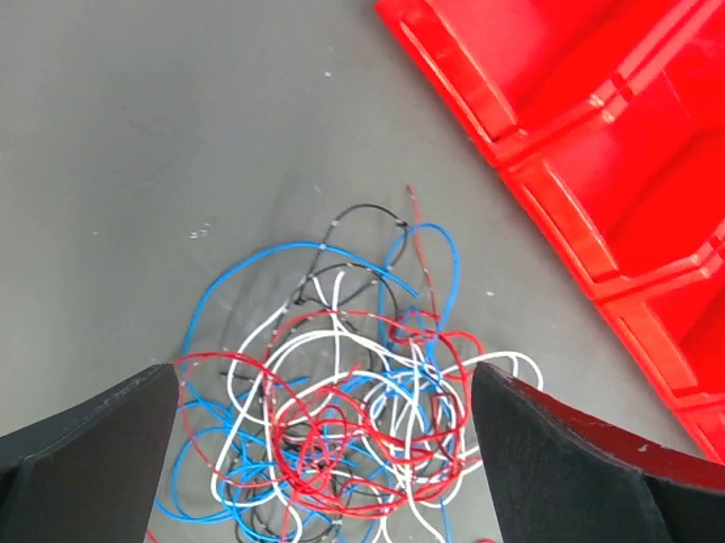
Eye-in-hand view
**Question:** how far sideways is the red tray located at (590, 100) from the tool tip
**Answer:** Right 14.5cm.

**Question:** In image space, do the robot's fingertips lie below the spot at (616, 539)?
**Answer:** No.

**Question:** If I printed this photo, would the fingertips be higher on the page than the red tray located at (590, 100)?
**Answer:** No.

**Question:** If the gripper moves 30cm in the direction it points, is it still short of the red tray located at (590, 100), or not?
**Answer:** No.

